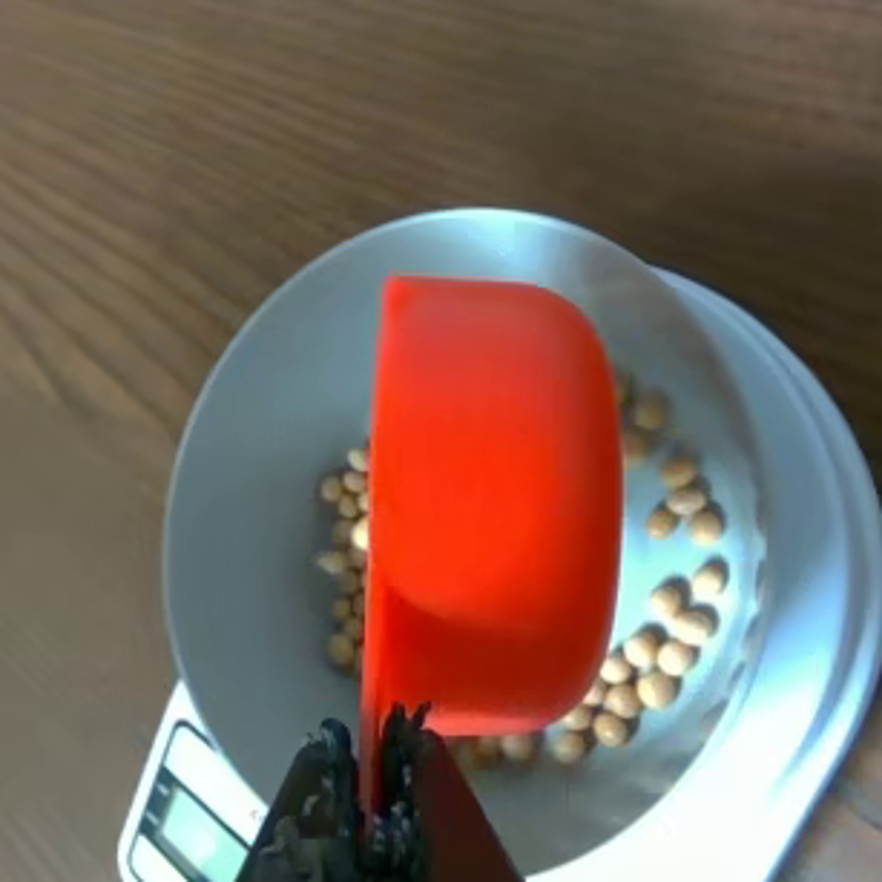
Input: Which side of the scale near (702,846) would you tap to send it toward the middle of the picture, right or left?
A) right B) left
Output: A
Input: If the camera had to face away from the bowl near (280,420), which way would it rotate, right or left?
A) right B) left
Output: A
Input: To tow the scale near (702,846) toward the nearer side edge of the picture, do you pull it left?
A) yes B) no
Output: B
